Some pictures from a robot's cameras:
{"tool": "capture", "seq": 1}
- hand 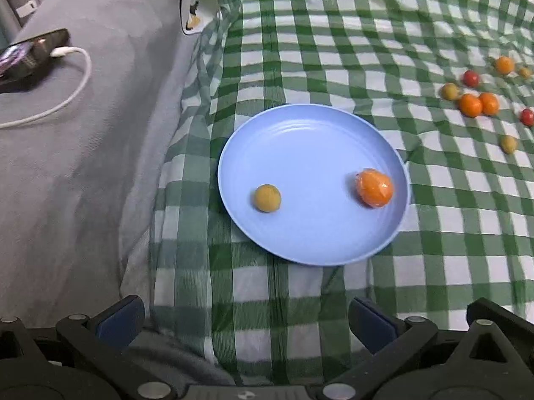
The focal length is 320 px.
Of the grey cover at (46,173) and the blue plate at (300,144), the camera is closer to the grey cover.
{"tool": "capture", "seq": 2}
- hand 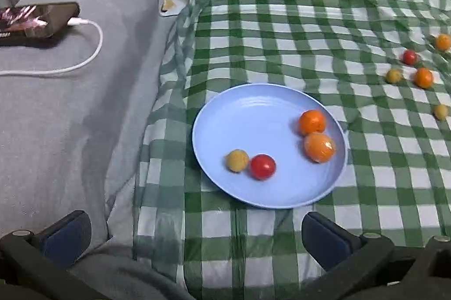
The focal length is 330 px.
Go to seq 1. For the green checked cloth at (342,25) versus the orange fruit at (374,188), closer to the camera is the orange fruit.
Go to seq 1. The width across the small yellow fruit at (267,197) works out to 0.027 metres.
